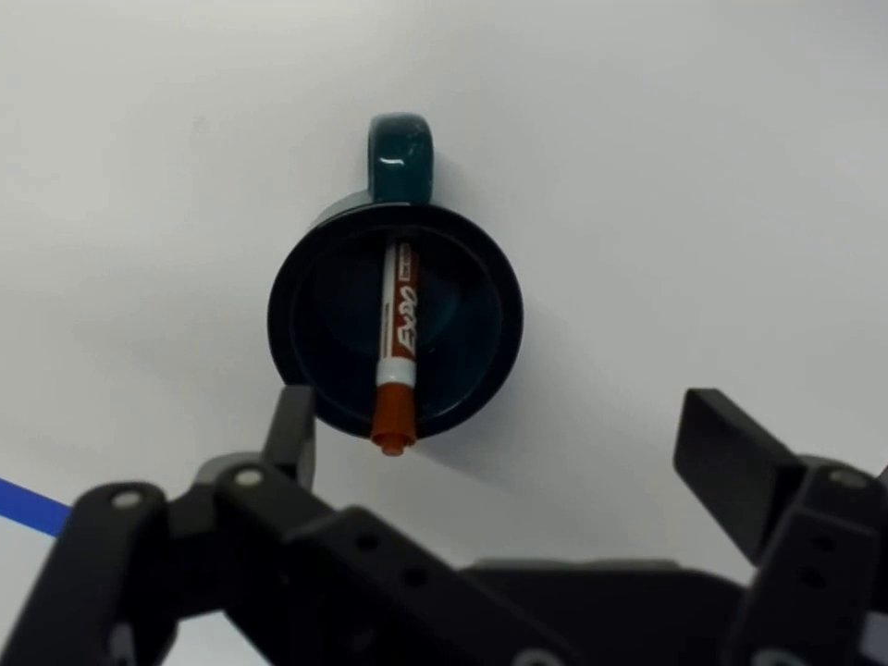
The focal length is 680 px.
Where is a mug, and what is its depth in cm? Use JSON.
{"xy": [326, 289], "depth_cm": 34.5}
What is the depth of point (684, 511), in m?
0.41
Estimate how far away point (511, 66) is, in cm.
32.9
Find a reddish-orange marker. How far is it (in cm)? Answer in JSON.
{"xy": [392, 433], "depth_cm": 27.2}
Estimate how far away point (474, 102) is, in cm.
33.4
